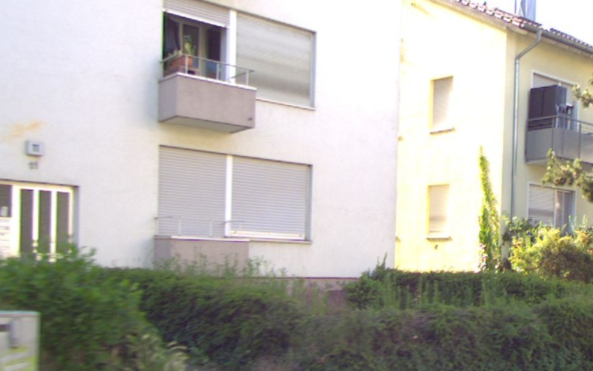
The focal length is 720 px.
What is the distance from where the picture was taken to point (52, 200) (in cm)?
1310

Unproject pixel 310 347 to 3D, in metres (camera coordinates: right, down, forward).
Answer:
(0.16, 1.71, 7.82)

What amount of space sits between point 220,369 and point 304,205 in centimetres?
785

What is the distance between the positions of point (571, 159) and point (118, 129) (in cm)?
1061

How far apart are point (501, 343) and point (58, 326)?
518cm

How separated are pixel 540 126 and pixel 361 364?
578 inches

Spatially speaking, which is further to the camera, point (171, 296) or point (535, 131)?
point (535, 131)

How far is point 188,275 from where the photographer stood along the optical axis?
457 inches

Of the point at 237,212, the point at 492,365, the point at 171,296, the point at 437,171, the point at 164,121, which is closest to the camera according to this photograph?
the point at 492,365

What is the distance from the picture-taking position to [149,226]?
13.9 meters

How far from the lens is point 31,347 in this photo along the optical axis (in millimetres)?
5660

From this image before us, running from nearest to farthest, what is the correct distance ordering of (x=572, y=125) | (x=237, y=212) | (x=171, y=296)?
(x=171, y=296) → (x=237, y=212) → (x=572, y=125)

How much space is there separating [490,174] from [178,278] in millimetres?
12287

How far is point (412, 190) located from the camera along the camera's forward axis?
22.8 m

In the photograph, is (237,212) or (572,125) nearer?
(237,212)

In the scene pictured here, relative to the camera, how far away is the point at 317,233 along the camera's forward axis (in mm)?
16070

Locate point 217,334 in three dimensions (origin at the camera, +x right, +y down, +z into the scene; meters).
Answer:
(-0.94, 1.75, 8.83)

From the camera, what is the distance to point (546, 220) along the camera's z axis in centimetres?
2113

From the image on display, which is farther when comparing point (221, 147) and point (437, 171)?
point (437, 171)

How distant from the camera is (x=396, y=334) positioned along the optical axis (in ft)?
25.9

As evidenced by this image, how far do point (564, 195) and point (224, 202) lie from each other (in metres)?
11.8

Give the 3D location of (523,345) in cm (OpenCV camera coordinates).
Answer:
(287, 192, 875)

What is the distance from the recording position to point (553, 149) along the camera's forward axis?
1964cm
